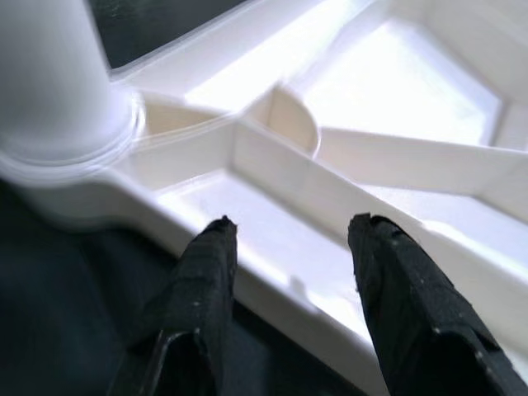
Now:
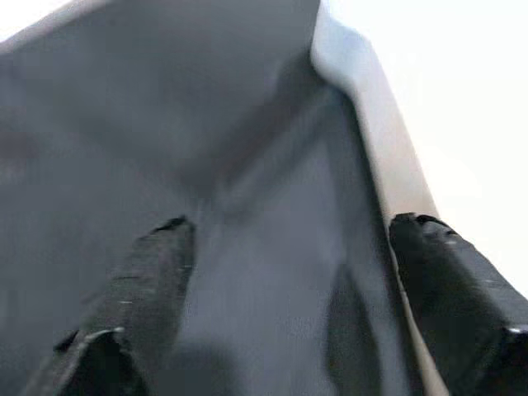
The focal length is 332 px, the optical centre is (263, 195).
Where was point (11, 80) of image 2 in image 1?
out of view
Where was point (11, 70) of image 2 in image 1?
out of view
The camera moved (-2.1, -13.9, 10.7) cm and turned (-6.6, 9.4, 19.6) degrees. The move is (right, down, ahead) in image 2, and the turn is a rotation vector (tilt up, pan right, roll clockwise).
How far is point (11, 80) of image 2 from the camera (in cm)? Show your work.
In image 1: out of view, so can't triangulate
Depth: about 14.8 cm
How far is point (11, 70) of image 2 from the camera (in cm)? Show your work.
In image 1: out of view, so can't triangulate
Depth: about 15.1 cm
